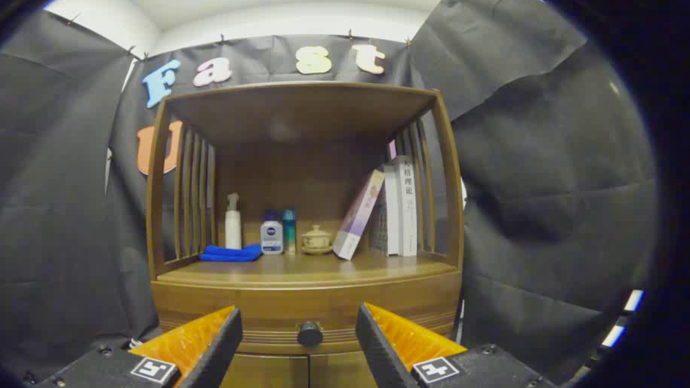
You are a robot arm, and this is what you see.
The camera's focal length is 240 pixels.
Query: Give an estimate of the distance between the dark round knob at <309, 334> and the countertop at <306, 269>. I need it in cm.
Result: 17.1 cm.
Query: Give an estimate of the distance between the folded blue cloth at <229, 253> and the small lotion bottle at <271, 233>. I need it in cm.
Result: 13.8 cm.
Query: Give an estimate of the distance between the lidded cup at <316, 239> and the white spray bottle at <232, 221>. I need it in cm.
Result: 23.7 cm.
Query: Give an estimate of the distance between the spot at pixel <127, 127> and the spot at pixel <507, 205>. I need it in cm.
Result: 175.8 cm.
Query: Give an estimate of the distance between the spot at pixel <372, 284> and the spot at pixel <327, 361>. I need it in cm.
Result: 17.1 cm.
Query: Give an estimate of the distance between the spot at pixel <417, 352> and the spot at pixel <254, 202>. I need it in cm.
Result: 65.9 cm.
